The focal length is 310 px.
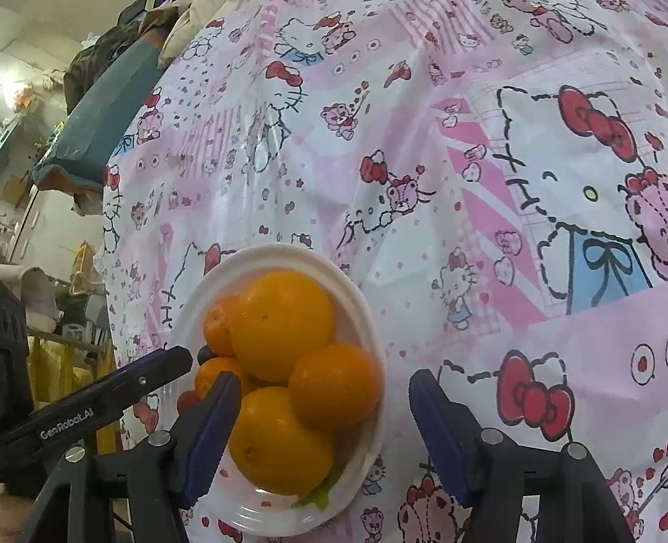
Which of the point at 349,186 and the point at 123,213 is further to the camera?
the point at 123,213

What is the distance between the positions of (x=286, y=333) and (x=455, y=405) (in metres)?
0.092

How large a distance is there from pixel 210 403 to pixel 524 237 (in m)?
0.152

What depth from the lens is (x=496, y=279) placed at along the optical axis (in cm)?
13.1

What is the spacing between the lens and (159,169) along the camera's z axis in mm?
371

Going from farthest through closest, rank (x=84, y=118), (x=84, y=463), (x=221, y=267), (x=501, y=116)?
(x=84, y=118) > (x=221, y=267) > (x=501, y=116) > (x=84, y=463)

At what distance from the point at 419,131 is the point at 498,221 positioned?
94 millimetres

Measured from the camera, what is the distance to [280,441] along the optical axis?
0.130 meters

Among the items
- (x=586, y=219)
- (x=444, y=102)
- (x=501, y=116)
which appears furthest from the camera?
(x=444, y=102)

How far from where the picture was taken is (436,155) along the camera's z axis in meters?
0.179

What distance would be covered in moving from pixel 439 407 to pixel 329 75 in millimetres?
309

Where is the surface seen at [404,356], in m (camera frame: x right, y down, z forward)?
(0.037, 0.044, 0.157)

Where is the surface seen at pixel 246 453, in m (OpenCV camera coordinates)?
(-0.044, 0.091, 0.134)

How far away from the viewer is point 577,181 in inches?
4.85

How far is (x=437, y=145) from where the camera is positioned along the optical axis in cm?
18.0

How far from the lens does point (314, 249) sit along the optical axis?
0.686 ft

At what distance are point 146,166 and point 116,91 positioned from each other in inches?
9.49

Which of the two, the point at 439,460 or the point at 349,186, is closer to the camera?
the point at 439,460

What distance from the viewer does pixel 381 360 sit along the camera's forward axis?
0.150 m

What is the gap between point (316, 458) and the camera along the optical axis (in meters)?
0.133

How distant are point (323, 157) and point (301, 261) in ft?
0.304

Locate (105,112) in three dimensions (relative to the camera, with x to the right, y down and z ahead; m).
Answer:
(-0.389, -0.288, 0.383)

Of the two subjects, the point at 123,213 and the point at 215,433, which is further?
the point at 123,213
